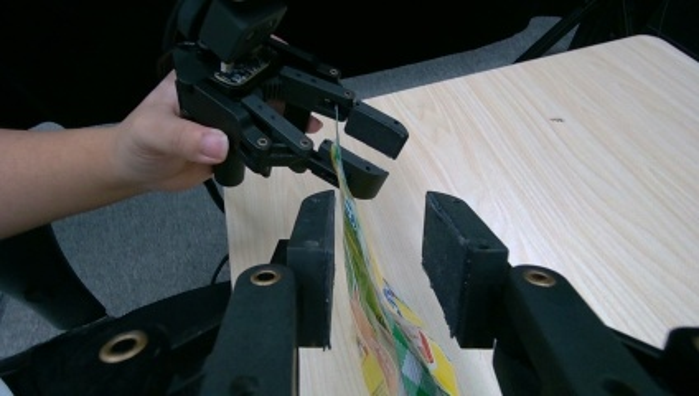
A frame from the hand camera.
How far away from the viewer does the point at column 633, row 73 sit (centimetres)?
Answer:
Around 44.2 cm
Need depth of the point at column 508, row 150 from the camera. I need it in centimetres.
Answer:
Around 38.3 cm
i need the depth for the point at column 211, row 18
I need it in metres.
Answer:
Around 0.177 m
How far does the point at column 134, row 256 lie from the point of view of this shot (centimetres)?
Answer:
Around 105.5 cm
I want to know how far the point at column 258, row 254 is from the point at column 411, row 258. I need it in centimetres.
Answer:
Around 14.0 cm
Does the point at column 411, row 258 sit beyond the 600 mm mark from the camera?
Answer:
Nope
